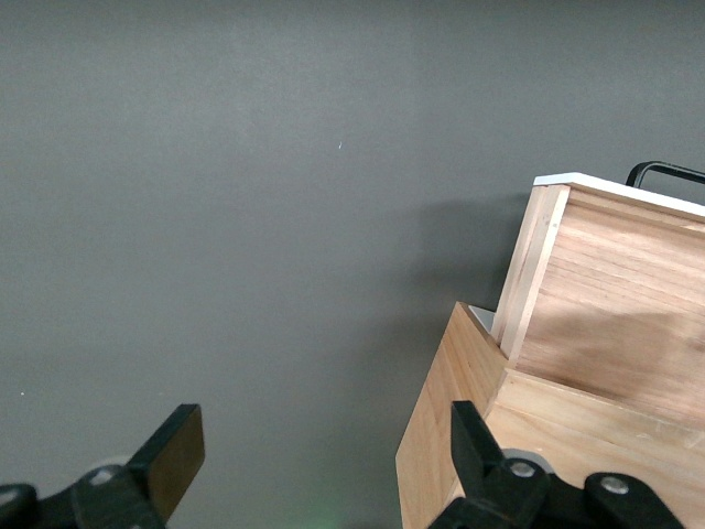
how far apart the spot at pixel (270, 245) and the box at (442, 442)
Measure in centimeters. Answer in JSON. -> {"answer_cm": 31.8}
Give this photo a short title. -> Wooden box and gripper over grey surface
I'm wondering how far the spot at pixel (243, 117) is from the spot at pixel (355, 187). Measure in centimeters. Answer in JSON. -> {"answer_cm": 16.2}
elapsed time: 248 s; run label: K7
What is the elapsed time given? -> The elapsed time is 248 s.
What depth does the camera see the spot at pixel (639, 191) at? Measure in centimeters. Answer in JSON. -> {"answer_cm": 36.2}
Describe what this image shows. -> Two black gripper fingers reach in from the bottom edge over a plain grey surface, with a light wooden box-like object with a white edge and a black handle on the right.
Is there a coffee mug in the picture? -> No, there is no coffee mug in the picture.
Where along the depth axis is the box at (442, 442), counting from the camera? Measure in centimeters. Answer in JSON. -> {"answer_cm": 46.3}
